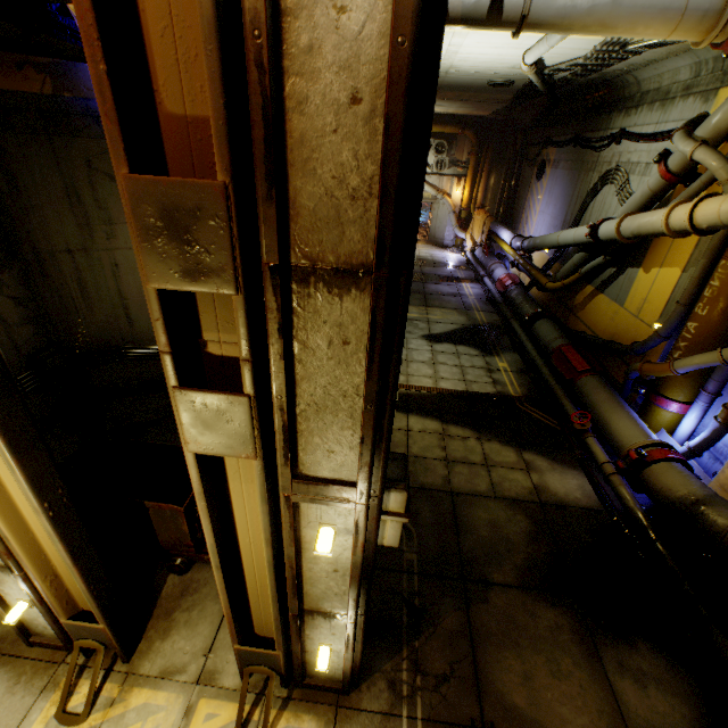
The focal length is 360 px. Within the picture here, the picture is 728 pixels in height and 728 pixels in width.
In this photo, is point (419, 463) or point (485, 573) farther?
point (419, 463)

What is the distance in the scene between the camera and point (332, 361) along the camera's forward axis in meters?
1.91

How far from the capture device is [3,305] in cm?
545

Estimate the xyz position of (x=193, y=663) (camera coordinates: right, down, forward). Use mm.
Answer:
(-1867, 3291, 3996)

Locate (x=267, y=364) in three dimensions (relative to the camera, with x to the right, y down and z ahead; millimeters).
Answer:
(-521, 3, 1975)

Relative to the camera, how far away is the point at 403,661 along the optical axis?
413 cm

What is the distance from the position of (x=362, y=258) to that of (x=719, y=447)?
8582mm

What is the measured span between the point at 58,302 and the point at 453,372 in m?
8.47

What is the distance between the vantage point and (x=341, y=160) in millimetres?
1449

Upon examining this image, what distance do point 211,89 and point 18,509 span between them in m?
3.57

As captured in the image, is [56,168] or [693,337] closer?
[56,168]

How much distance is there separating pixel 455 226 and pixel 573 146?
992 centimetres

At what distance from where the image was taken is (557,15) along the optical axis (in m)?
4.92

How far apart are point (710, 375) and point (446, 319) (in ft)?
24.5

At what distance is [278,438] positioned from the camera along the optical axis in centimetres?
214

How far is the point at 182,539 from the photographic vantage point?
4406 mm

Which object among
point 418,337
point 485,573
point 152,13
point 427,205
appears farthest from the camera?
point 427,205

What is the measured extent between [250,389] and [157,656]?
4.09 meters

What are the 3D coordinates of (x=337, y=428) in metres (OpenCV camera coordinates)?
(-0.16, 0.38, 2.13)

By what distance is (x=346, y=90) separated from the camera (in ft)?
4.38

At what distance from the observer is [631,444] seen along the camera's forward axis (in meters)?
6.69

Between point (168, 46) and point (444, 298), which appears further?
point (444, 298)

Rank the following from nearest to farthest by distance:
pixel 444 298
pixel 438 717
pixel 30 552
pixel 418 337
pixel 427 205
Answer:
1. pixel 30 552
2. pixel 438 717
3. pixel 418 337
4. pixel 444 298
5. pixel 427 205
